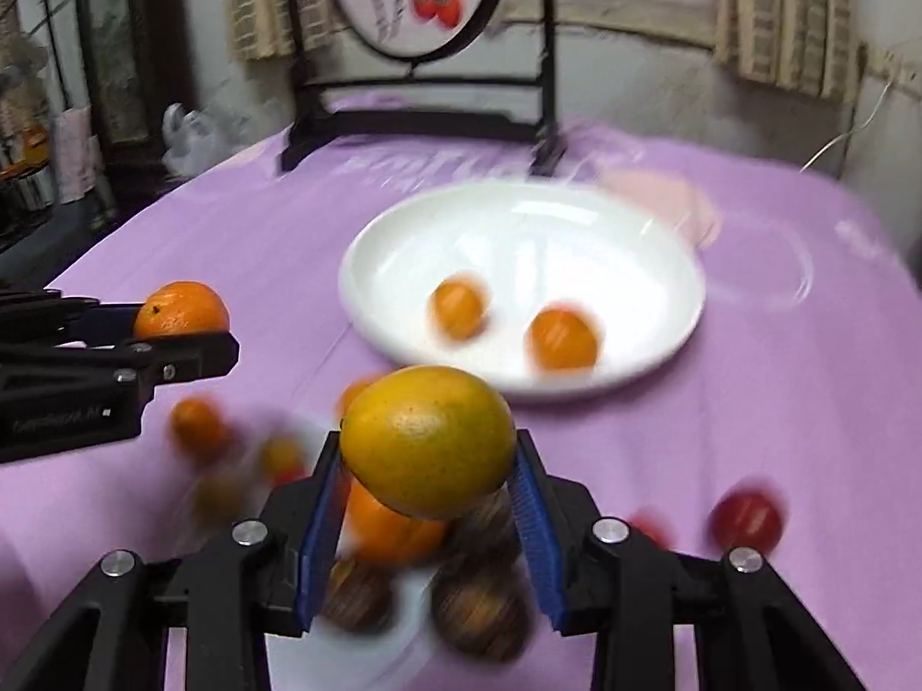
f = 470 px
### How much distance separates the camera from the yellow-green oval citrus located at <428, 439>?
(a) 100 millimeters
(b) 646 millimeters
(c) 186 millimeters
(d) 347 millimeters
a

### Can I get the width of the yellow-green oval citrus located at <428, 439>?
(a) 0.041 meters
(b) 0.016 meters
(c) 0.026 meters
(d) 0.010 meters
a

